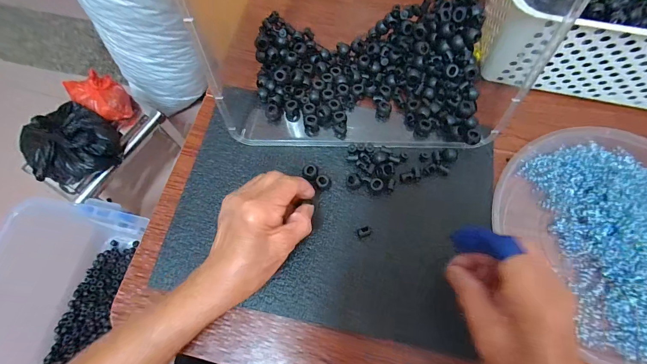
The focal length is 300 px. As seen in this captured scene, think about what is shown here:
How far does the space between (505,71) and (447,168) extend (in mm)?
139

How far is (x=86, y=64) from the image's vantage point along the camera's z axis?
1122 millimetres

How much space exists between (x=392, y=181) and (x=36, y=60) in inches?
64.51

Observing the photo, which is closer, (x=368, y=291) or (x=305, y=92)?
(x=368, y=291)

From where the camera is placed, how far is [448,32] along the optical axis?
345mm

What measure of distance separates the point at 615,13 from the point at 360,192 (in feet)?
1.33

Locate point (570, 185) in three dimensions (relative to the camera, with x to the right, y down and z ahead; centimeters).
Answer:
(26.9, 0.4, 33.1)

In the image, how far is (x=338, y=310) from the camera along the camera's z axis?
0.30m

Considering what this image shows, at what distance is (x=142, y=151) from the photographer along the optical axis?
0.92 metres

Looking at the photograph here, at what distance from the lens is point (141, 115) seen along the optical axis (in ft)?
2.56

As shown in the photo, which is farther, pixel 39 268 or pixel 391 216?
pixel 39 268

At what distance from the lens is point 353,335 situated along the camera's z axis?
29.7cm

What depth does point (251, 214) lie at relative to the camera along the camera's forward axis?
0.759 feet

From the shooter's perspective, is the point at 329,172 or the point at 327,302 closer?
the point at 327,302

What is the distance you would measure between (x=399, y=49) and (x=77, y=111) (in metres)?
0.76

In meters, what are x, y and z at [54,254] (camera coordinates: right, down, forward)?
(-0.822, 0.220, 0.928)

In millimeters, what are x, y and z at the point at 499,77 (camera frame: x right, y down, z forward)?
(211, -125, 365)

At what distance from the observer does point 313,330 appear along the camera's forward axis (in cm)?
30.7

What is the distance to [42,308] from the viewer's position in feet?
3.04

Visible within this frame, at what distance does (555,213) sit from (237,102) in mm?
385
